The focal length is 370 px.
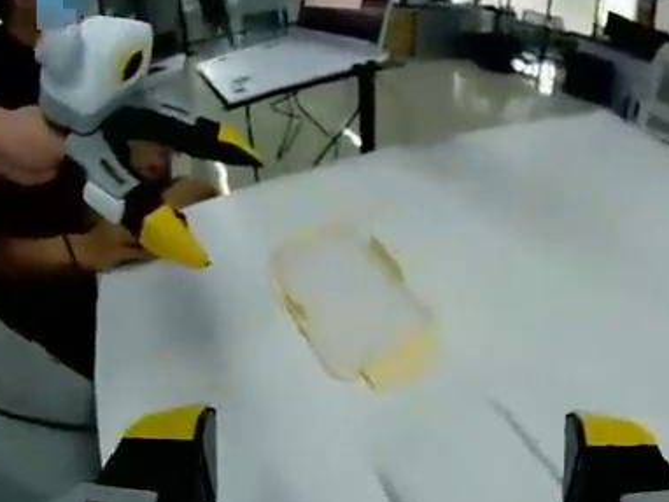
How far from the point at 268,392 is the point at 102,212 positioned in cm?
18.3

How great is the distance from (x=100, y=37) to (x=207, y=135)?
0.408 feet

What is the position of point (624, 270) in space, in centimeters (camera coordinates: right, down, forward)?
(33.4, 2.3, 33.6)

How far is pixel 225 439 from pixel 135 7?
5660 millimetres

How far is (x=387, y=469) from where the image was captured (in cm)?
22.3

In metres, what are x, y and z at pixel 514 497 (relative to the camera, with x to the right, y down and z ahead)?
(0.116, 0.171, 0.190)

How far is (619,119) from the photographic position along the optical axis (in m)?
0.75

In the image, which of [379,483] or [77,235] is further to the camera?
[77,235]

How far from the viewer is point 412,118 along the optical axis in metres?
2.73

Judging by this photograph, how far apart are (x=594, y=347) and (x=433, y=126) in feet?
8.49

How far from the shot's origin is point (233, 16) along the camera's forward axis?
4.44m

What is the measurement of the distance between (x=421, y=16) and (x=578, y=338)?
190.10 inches

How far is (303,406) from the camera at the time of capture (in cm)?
26.8

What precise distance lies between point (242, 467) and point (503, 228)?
1.227 feet

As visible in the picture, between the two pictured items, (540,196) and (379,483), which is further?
(540,196)

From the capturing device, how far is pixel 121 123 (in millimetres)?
237

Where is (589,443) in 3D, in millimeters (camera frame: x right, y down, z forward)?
(66, 52, 72)

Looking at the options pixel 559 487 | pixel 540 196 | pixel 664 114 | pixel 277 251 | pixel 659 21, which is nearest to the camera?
pixel 559 487

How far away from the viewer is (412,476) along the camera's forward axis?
21.6 centimetres

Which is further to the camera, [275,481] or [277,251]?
[277,251]

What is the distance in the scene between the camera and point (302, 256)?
0.40 metres

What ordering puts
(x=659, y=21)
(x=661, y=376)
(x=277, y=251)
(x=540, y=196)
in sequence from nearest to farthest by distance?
1. (x=661, y=376)
2. (x=277, y=251)
3. (x=540, y=196)
4. (x=659, y=21)

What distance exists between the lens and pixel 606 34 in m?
3.20
